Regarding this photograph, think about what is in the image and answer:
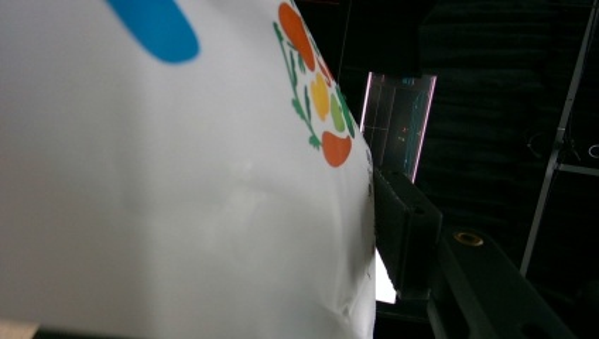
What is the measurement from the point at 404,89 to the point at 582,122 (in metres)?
1.048

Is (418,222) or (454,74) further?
(454,74)

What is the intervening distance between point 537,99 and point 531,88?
0.254 feet

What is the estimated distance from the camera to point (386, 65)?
1.130 meters

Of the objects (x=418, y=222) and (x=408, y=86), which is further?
(x=408, y=86)

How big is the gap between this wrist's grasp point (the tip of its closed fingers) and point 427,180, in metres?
2.045

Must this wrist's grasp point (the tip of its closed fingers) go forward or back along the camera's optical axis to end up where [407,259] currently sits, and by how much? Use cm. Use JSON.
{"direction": "back", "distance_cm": 3.1}

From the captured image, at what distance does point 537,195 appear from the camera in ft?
6.329

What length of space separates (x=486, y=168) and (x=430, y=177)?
347 mm

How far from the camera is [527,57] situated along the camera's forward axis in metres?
1.724

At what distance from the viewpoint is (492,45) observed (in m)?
1.728

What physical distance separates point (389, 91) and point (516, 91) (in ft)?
2.524

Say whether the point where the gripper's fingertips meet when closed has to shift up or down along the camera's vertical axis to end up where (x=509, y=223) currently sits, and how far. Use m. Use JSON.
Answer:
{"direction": "down", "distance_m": 0.354}

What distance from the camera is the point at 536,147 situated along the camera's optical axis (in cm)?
183.7

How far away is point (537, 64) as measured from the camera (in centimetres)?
173.6

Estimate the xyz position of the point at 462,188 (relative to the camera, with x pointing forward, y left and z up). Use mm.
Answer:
(1978, -1059, -125)

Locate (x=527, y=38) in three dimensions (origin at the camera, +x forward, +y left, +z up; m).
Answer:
(1.694, -1.272, 0.726)

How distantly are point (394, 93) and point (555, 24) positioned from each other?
0.943m

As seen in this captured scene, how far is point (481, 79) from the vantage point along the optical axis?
70.34 inches

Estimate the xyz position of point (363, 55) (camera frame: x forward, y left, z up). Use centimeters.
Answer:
(113.5, -24.0, 42.0)

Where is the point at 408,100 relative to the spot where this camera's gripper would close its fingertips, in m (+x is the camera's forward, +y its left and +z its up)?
(1.607, -0.608, 0.390)

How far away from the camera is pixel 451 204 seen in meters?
2.013

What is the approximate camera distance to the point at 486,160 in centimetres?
191.3

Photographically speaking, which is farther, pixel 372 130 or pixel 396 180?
pixel 372 130

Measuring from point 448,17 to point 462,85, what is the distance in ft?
1.279
